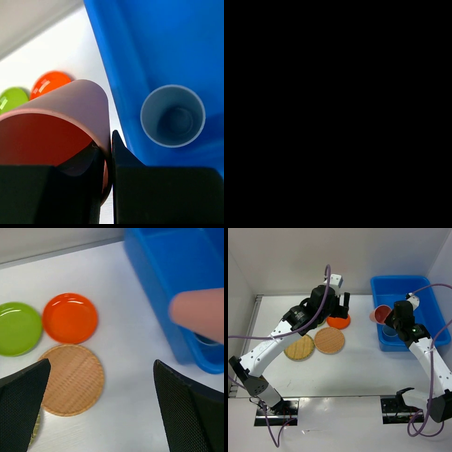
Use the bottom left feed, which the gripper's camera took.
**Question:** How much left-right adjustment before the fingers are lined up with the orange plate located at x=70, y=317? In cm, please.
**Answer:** 10.0 left

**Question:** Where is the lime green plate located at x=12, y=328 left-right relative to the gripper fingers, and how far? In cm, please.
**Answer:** 25.1 left

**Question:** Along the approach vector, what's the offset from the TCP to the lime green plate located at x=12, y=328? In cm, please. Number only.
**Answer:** 25.2

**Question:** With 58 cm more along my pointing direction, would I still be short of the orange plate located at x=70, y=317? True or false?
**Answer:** false

